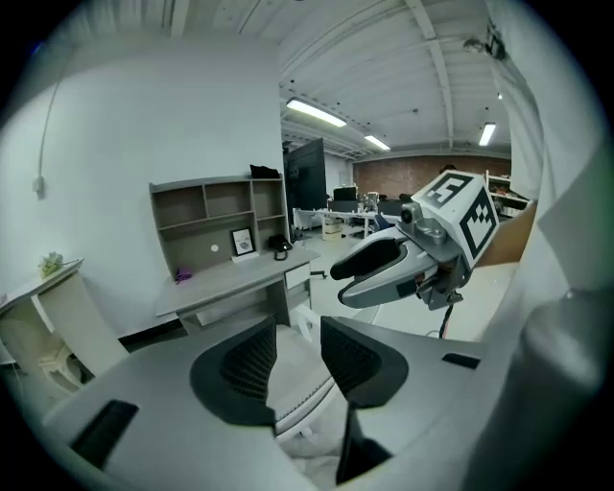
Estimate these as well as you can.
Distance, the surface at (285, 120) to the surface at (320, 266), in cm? 294 centimetres
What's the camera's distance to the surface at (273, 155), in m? 1.07 metres
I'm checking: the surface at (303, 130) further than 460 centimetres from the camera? no
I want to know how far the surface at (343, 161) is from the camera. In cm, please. 489 centimetres
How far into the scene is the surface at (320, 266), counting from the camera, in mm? 2363 millimetres
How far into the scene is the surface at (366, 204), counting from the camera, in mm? 2739 millimetres
